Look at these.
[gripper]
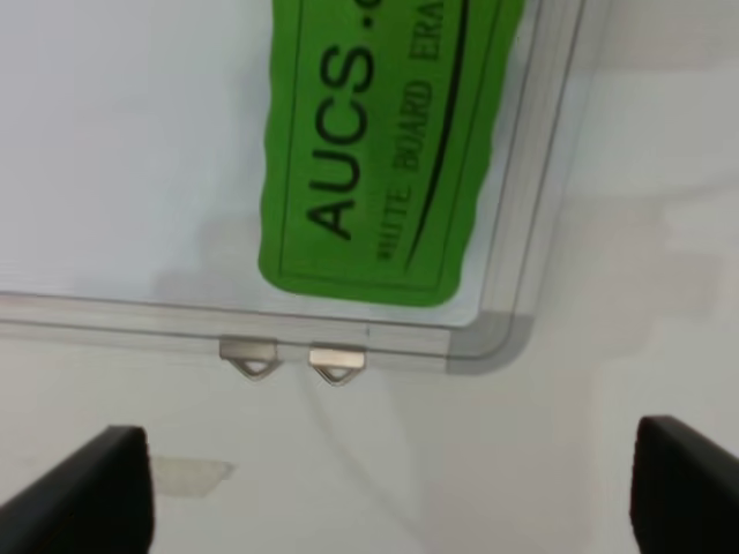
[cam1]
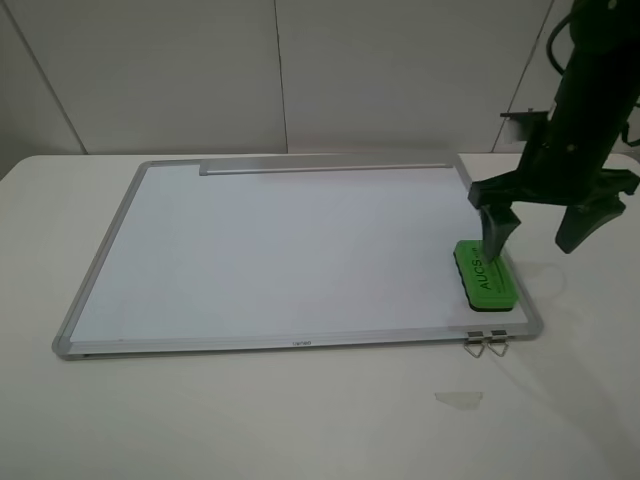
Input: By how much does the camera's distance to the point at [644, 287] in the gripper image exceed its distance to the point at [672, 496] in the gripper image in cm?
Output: 12.7cm
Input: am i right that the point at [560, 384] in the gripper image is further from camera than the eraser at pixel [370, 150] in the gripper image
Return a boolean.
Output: true
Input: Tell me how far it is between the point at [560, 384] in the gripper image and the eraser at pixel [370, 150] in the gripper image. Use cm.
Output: 11.8cm
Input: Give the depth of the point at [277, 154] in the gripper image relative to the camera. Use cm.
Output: 17.8cm
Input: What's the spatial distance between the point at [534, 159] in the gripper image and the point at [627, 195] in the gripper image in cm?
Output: 3.3cm
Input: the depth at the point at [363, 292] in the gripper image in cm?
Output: 19.4cm
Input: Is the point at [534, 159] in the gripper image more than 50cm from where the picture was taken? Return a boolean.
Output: false
